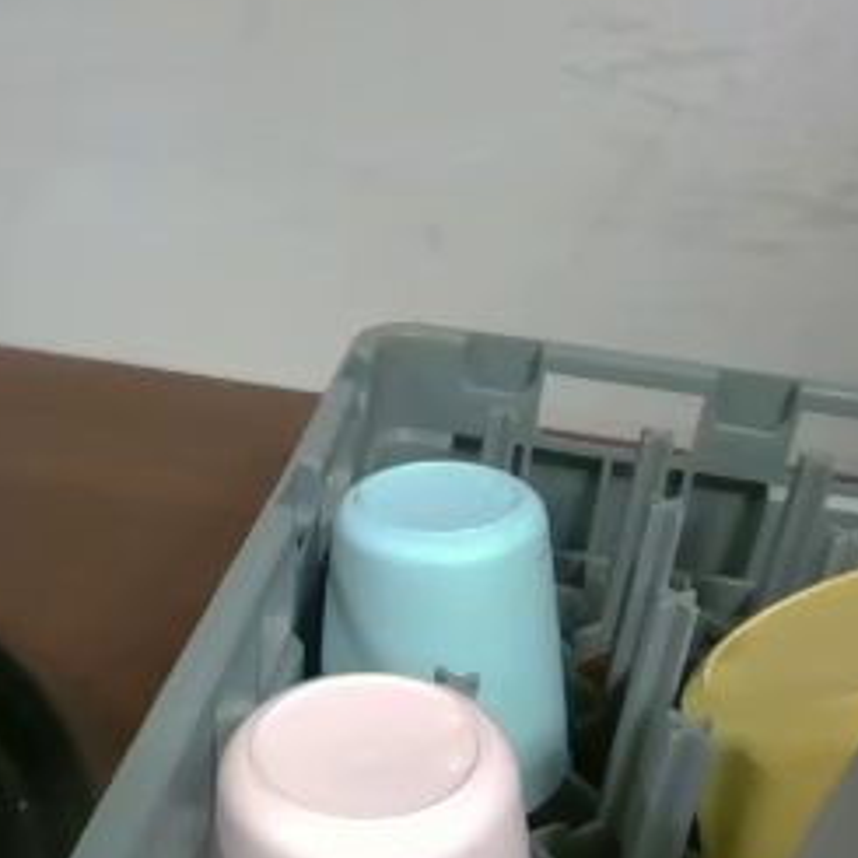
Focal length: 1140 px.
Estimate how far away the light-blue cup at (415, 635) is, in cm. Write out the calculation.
True size ≈ 6.4 cm
Edge pixels: (323, 635), (558, 635)
Apparent size = 558 − 323 = 235 px
Depth = focal length × true size / apparent size = 1140 × 6.4 / 235 = 31.0 cm
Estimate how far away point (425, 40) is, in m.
0.546
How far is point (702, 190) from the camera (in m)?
0.552
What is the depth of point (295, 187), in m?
0.591
